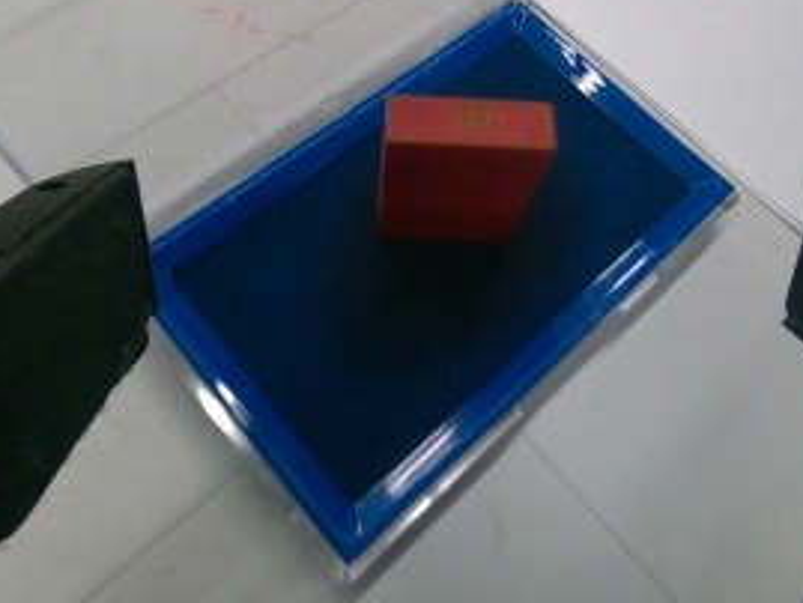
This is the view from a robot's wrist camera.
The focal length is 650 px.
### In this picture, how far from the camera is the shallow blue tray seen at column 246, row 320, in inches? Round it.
approximately 6 inches

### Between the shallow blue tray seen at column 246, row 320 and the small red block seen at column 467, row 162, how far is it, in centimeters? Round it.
approximately 6 centimeters

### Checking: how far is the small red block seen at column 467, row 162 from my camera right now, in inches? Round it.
approximately 5 inches

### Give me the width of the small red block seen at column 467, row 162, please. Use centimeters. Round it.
approximately 3 centimeters

